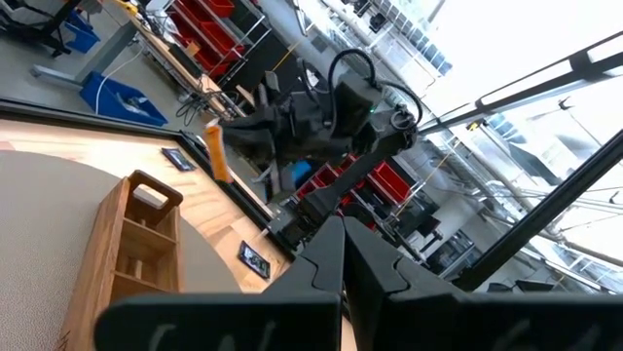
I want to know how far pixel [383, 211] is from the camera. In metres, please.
Around 3.934 metres.
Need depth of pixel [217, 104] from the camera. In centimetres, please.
Somewhere near 201.8 centimetres.
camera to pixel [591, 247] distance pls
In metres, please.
I'd say 3.771 metres.
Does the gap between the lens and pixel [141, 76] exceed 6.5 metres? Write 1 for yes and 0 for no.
0
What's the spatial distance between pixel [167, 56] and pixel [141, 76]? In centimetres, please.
Just about 176.2 centimetres.
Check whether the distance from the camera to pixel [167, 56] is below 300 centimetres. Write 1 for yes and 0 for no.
1
